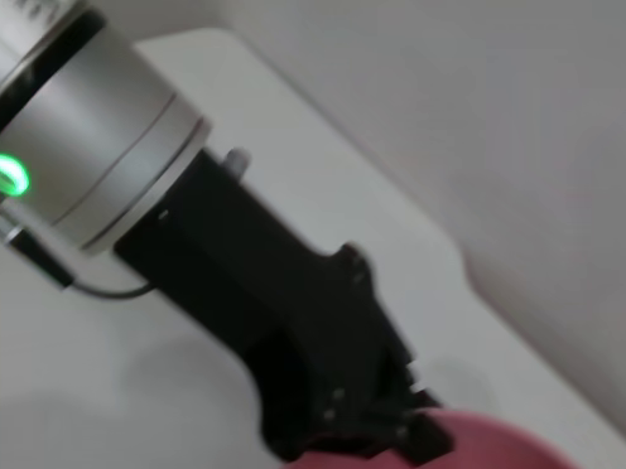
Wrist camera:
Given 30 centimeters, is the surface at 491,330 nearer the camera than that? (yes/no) no
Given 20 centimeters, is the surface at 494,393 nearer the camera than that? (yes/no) no
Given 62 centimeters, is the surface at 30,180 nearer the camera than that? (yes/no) yes
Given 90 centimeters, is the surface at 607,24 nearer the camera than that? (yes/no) yes
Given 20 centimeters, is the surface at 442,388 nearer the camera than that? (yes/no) no
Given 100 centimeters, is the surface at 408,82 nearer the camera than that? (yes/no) yes
